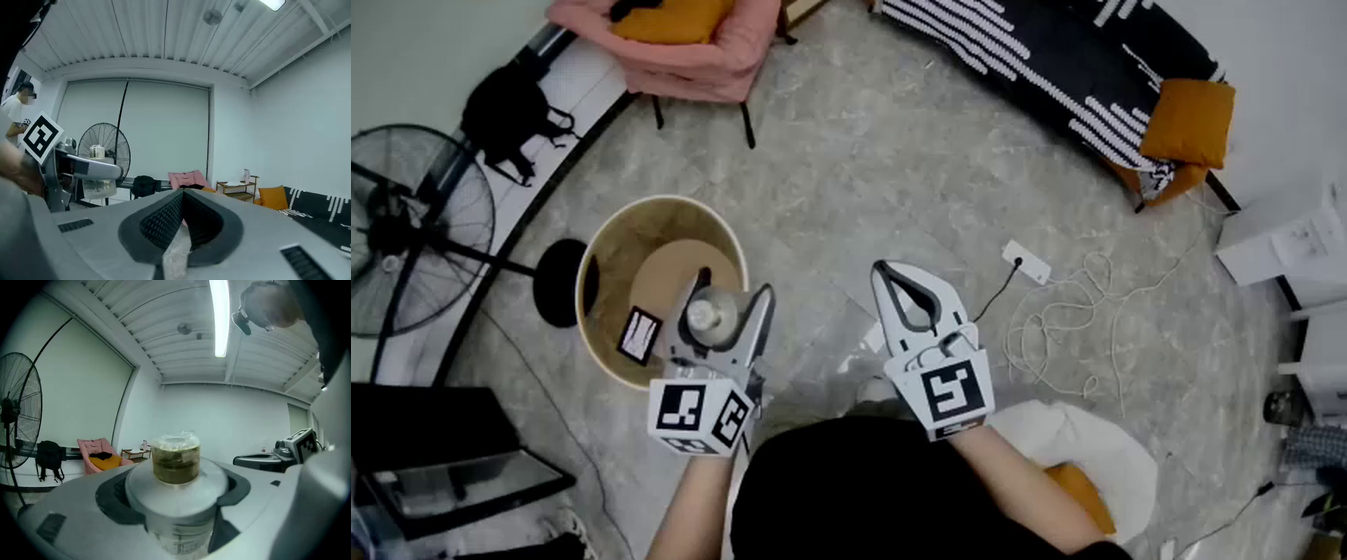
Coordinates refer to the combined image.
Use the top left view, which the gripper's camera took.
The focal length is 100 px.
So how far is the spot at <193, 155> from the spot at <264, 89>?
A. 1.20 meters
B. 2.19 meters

B

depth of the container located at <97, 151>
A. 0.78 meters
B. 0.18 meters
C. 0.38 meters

B

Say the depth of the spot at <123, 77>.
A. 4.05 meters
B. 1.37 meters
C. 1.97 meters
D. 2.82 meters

C

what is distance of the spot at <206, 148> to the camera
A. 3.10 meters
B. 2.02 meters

B

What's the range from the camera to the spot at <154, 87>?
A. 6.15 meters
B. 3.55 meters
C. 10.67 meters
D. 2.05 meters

D

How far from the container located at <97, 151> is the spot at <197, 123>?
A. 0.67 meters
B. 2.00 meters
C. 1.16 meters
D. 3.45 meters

B

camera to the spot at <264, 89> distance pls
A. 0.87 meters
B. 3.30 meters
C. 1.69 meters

C

